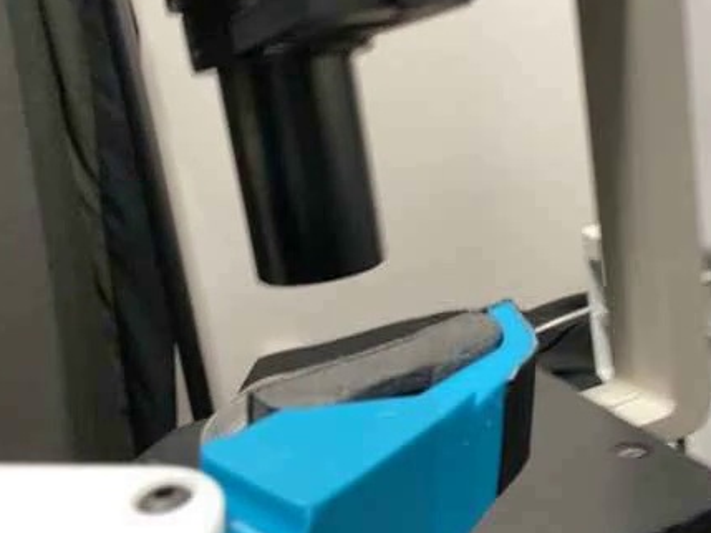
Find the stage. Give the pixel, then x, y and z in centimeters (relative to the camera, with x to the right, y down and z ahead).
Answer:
(615, 490), at (7.4, 6.4, 21.2)

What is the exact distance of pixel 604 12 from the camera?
0.809 feet

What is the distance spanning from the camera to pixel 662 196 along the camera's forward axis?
0.248 m

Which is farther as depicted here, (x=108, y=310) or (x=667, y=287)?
(x=108, y=310)

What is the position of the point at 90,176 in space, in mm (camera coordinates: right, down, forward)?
(-280, -97, 814)

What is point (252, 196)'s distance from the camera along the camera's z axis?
0.723ft

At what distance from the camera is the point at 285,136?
0.210 metres

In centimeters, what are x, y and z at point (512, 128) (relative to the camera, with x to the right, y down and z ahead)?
(16.8, -14.8, 78.3)

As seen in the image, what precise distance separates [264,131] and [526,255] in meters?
0.634

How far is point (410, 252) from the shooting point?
2.673 feet

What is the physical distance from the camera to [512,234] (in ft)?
2.640

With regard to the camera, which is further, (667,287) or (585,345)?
(585,345)

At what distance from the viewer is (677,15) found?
23.6 cm

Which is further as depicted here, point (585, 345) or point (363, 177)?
point (585, 345)

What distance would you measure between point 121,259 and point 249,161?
25.64 inches

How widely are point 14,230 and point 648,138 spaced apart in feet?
2.085

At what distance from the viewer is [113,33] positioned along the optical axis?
0.781 meters

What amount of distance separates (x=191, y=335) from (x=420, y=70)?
0.381 metres
